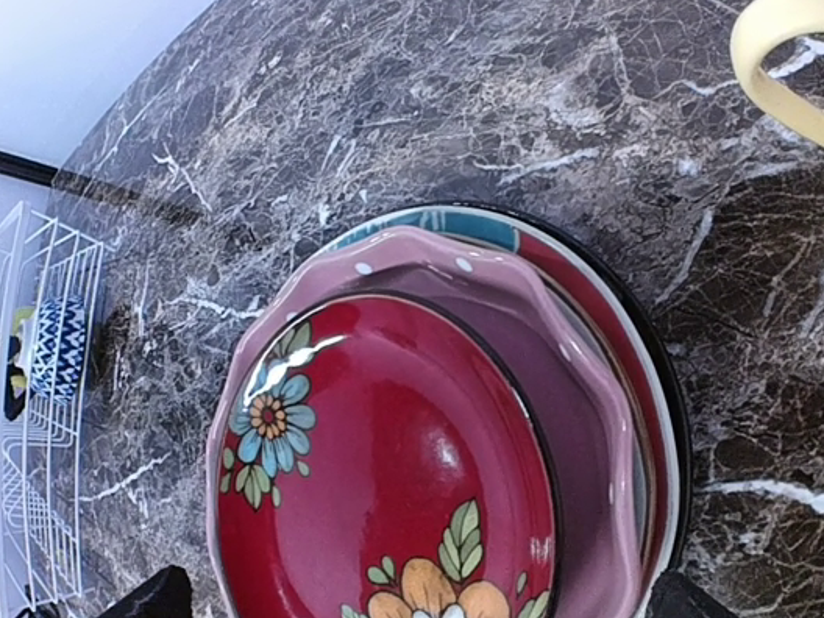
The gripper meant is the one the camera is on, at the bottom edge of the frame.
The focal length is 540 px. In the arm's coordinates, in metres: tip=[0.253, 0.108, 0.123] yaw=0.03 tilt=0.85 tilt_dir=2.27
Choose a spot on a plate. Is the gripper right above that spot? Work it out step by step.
Plate: at (380, 578)
Where the gripper would land: (526, 559)
Gap right in the picture ≈ -0.059 m
Gap up in the picture ≈ -0.016 m
Picture right, in the arm's axes = (cos(yaw), sin(yaw)) = (cos(0.03), sin(0.03)) = (1.000, 0.030)
Picture up, in the arm's axes = (-sin(yaw), cos(yaw)) = (-0.030, 1.000)
Move = gap right × picture right + gap up × picture up = -0.059 × (1.000, 0.030) + (-0.016) × (-0.030, 1.000) = (-0.059, -0.018) m
New position = tip + move = (0.253, 0.108) + (-0.059, -0.018) = (0.194, 0.090) m
Distance to move = √((-0.059)² + (-0.018)²) = 0.062 m
Lined up (within 0.02 m)? 0.062 ≥ 0.02, so no
